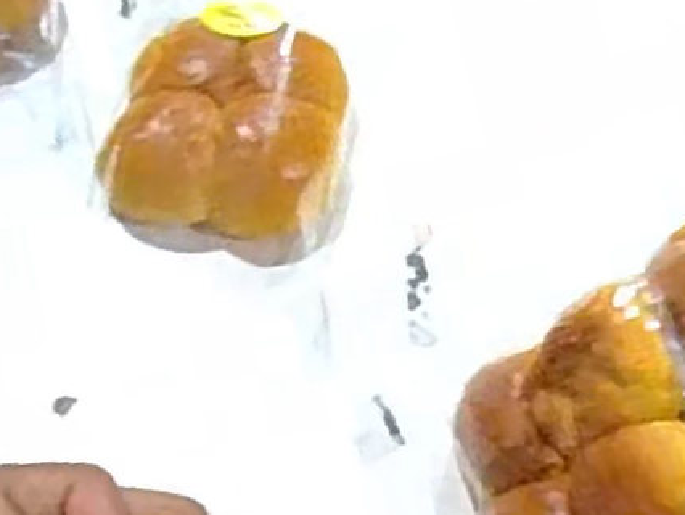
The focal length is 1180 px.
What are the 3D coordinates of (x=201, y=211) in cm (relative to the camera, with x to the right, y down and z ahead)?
(-6.3, -2.0, 52.3)

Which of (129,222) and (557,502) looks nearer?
(557,502)

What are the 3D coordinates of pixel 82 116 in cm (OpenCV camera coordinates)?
(-12.7, -6.9, 57.1)

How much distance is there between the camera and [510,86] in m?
0.58

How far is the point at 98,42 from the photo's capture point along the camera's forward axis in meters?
0.59

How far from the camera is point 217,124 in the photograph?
518 mm

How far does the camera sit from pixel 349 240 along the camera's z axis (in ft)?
1.75

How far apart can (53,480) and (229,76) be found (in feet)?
1.02

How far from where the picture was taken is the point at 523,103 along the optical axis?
22.66 inches

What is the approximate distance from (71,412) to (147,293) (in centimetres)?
6.5

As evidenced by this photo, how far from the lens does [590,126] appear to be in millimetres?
568

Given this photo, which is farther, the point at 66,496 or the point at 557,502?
the point at 557,502

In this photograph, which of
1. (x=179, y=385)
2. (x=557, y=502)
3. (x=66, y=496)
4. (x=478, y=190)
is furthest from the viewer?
(x=478, y=190)

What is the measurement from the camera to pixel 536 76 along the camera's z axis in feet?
1.92

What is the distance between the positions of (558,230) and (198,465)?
0.19 m

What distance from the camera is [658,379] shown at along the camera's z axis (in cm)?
39.7

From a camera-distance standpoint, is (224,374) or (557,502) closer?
(557,502)

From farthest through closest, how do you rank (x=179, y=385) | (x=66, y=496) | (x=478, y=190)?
(x=478, y=190), (x=179, y=385), (x=66, y=496)

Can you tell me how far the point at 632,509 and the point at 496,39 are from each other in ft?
0.92

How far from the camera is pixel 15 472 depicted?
25.0cm

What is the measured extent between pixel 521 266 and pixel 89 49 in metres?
0.24

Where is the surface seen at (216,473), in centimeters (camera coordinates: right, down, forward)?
(-5.0, 8.6, 47.2)

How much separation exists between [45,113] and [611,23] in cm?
28.9
